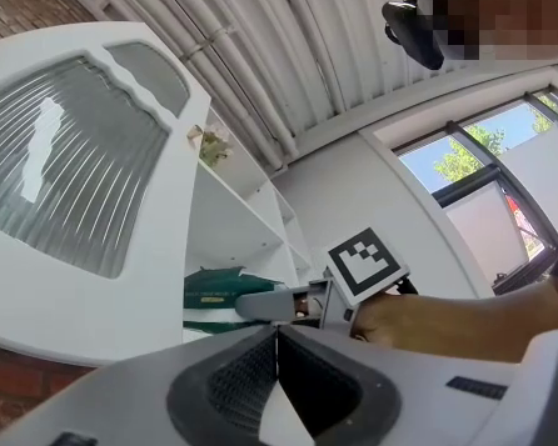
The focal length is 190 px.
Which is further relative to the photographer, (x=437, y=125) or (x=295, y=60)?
(x=437, y=125)

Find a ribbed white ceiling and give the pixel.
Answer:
[249,9]

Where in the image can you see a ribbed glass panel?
(39, 179)

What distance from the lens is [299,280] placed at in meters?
0.861

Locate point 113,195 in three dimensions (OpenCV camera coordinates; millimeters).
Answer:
(-162, -28, 149)

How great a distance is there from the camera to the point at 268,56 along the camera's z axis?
1.219 meters

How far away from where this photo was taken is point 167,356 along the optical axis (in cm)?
6.2

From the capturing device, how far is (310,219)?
1420mm

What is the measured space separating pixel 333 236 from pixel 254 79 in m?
1.150

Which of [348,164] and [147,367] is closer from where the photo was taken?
[147,367]

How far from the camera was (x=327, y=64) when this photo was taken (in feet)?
4.324

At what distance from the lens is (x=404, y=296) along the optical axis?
14.9cm

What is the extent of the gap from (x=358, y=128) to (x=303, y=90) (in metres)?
0.633

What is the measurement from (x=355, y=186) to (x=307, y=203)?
0.405 m

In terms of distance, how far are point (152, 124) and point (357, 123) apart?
185.4 centimetres

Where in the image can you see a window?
[487,146]

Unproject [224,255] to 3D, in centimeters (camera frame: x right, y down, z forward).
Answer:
(-18.7, 11.1, 62.6)

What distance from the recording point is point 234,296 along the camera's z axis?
217 millimetres

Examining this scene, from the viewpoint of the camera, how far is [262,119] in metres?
1.311

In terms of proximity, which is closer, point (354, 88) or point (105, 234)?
point (105, 234)
